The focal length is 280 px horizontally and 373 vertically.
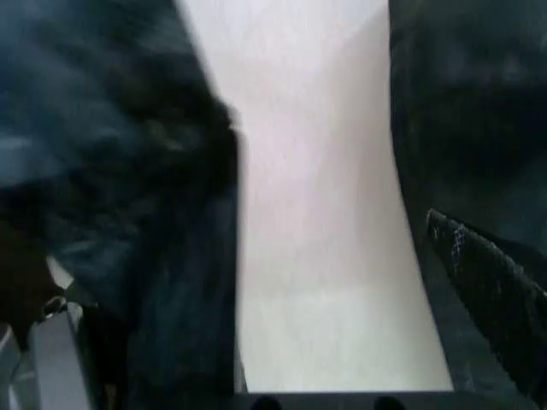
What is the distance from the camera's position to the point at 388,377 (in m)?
0.253

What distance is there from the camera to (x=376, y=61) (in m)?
0.216

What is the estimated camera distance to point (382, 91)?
8.57 inches
